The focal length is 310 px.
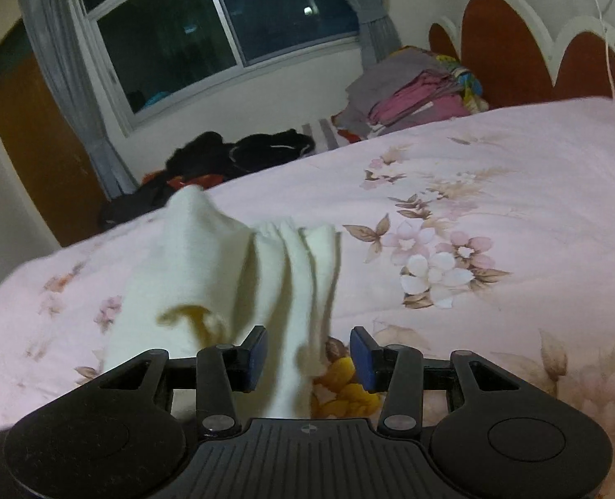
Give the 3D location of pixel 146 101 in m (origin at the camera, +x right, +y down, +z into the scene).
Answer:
(-1.076, -0.999, 1.684)

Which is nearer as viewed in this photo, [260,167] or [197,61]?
[260,167]

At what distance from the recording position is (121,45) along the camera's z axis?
1419mm

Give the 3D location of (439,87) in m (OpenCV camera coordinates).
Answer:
(0.537, -0.668, 1.059)

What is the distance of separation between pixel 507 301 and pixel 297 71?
1832 millimetres

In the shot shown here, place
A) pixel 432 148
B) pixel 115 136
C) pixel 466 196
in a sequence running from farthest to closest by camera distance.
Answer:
pixel 115 136 > pixel 432 148 > pixel 466 196

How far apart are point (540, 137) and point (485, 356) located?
37.8 cm

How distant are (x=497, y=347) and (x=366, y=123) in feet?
4.217

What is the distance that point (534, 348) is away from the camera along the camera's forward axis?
152mm

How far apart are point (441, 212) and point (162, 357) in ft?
0.914

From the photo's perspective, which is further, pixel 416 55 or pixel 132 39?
pixel 132 39

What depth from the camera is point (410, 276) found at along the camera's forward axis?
0.797 feet

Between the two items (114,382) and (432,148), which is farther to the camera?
(432,148)

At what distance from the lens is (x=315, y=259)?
27.8 centimetres

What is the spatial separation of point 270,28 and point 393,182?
1.737m

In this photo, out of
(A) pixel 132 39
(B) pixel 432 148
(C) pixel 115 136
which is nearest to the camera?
(B) pixel 432 148

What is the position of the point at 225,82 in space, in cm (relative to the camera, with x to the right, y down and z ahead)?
(-50.3, -103.2, 165.5)

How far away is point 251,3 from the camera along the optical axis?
1400 mm

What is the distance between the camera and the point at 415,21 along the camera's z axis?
4.597 ft

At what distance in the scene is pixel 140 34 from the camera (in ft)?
4.611

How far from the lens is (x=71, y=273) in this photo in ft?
1.470

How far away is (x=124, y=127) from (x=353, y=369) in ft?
7.146

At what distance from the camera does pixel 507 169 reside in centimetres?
30.7
